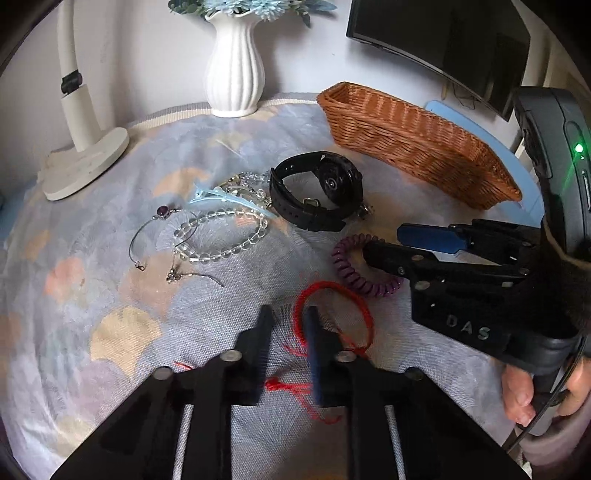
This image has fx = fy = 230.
[INFO] the blue hair clip at pixel <222, 196> camera distance: 180mm
[INFO] the point at <301, 118> camera distance: 307mm
[INFO] the black watch at pixel <314, 214> camera distance: 154mm
[INFO] the white vase at pixel <235, 74> camera distance: 232mm
